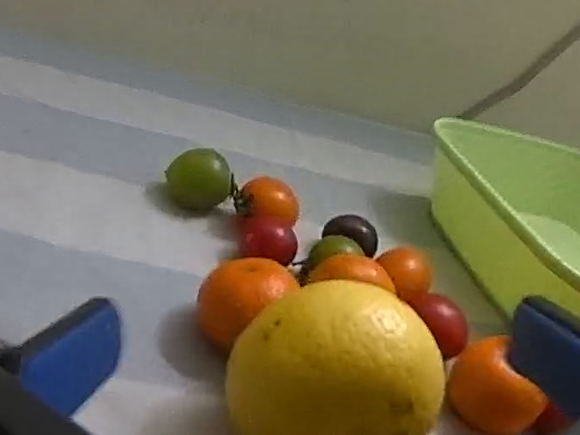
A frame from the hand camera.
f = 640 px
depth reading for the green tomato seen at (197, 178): 29.1 centimetres
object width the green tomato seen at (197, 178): 3.3 centimetres
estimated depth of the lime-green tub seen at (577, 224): 44.1 centimetres
